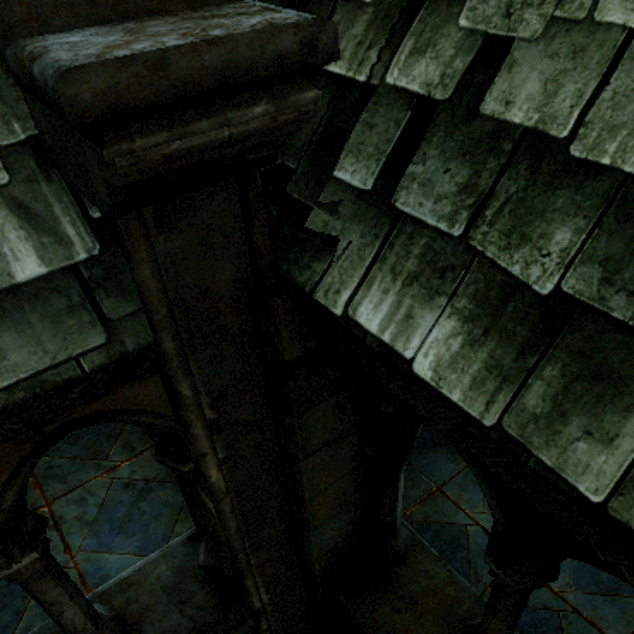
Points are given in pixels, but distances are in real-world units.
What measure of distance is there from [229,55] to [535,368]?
1.10m

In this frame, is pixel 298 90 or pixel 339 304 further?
pixel 339 304

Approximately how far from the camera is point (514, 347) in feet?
5.04

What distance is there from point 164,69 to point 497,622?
2.86 m

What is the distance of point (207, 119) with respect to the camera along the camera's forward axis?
143cm

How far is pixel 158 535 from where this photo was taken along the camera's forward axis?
5010mm

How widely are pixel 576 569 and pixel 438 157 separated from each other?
406cm

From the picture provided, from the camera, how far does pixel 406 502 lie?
4964mm

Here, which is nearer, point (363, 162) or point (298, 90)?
point (298, 90)

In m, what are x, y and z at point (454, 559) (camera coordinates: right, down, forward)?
(1.20, 2.10, 4.50)

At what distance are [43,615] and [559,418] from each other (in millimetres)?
4789

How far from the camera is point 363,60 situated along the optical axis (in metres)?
2.22

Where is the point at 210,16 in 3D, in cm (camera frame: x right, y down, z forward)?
(-27, -77, 155)

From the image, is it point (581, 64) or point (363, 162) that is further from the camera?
point (363, 162)

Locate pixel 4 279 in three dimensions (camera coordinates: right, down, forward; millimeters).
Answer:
(-1012, -111, 1884)

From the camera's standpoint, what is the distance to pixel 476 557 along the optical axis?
4.50m

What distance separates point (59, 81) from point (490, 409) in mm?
1297

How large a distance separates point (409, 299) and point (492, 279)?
29 centimetres

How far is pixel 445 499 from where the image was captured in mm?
4988

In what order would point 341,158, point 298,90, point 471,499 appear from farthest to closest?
point 471,499 > point 341,158 > point 298,90

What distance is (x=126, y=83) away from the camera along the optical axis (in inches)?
49.4

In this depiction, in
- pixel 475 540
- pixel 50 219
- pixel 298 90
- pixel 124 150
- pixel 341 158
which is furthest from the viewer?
pixel 475 540

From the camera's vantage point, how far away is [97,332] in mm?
1967
